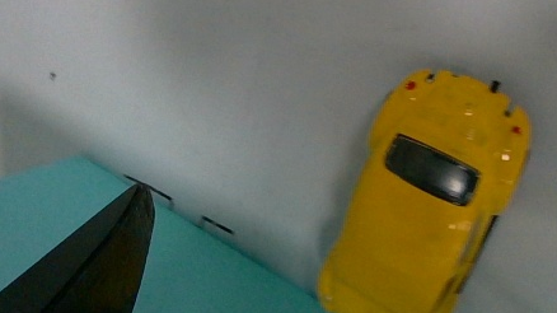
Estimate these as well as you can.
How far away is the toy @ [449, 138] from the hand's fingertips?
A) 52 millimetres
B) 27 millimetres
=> A
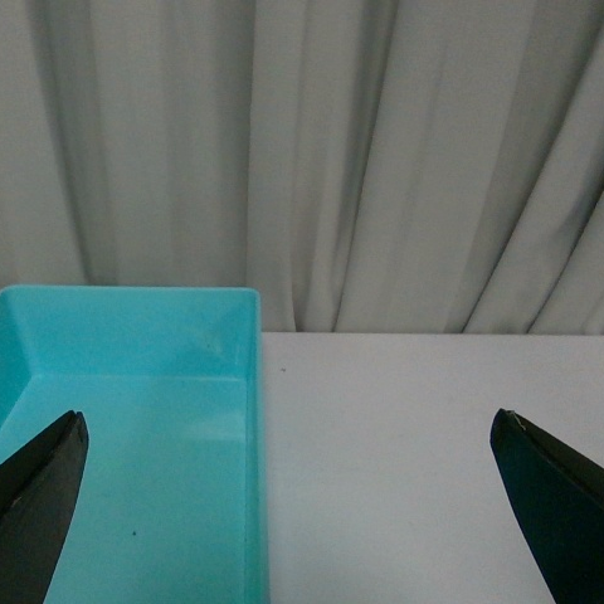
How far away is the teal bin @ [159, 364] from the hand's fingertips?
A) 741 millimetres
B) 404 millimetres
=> B
